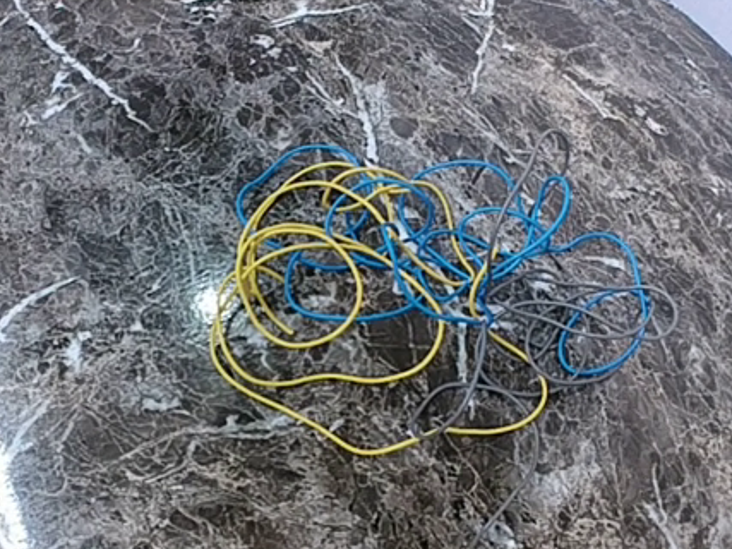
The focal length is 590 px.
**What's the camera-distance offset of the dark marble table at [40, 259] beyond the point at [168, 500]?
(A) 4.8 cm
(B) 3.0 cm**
(A) 4.8 cm

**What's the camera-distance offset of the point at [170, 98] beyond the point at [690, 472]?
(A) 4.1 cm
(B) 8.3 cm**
(B) 8.3 cm

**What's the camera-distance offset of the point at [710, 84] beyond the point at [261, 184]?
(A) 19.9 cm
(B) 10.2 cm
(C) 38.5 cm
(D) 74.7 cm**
(B) 10.2 cm

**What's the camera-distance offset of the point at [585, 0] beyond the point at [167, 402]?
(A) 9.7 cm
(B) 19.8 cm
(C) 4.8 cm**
(B) 19.8 cm

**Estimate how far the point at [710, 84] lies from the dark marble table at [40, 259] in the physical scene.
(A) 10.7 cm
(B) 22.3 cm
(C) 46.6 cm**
(C) 46.6 cm

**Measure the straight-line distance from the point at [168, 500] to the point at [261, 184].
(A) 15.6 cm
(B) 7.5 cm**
(A) 15.6 cm

